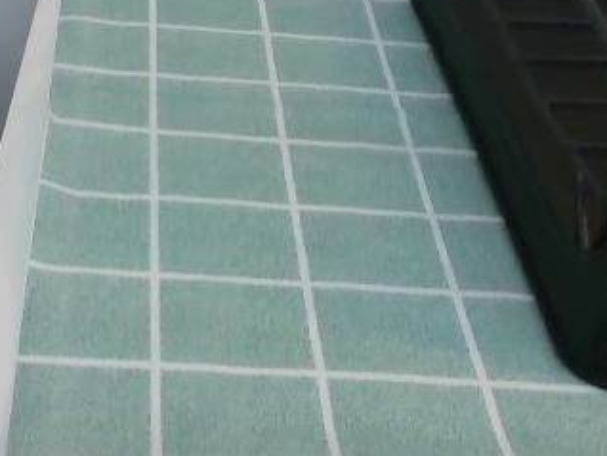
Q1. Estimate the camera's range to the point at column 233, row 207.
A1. The camera is 0.376m from the point at column 233, row 207.

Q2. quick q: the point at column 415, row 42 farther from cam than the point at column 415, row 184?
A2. Yes

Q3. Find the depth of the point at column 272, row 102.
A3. Maybe 0.431m.

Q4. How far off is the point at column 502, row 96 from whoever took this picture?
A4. Maybe 0.415m.

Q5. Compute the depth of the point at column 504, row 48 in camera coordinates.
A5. Roughly 0.435m.

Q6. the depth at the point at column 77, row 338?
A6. It's about 0.315m away.

